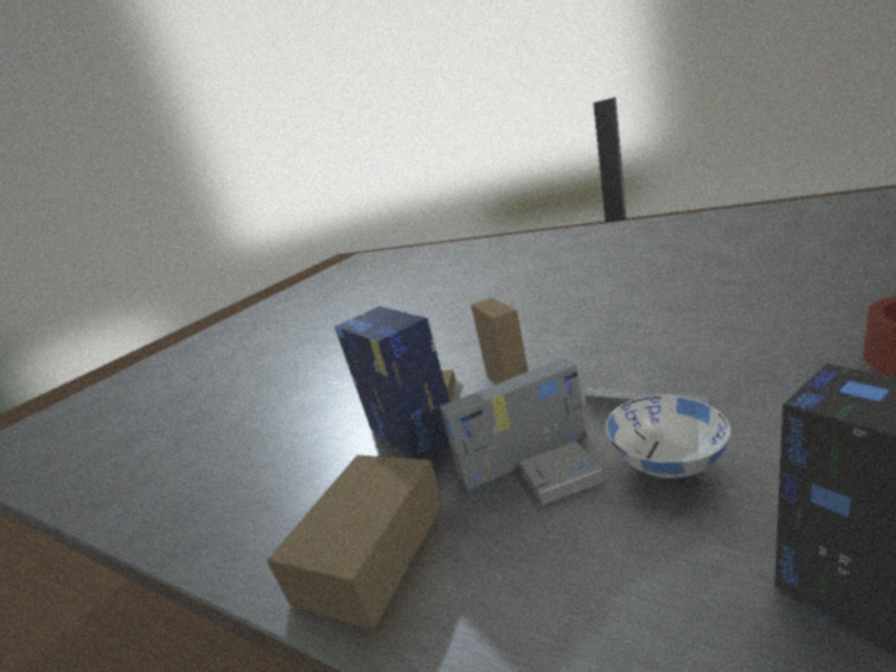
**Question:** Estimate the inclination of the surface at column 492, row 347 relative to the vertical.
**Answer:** approx. 1 degree

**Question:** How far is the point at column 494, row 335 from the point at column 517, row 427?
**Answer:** approx. 0.135 m

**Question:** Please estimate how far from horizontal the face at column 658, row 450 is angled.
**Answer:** approx. 0 degrees

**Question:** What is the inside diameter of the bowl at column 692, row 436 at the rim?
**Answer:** approx. 0.091 m

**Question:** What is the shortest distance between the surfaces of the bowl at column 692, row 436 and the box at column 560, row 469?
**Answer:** approx. 0.019 m

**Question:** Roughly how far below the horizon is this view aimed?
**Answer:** approx. 22 degrees

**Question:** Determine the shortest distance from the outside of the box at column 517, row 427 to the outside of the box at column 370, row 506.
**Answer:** approx. 0.025 m

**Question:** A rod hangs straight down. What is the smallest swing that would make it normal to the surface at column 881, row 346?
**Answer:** approx. 90 degrees

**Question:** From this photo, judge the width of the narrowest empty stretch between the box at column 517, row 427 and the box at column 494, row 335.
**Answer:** approx. 0.095 m

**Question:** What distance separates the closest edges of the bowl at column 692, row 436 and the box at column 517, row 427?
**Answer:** approx. 0.029 m

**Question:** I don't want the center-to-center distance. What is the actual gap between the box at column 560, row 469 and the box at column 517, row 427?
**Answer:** approx. 0.007 m

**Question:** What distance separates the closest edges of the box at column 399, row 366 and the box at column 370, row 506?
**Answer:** approx. 0.054 m

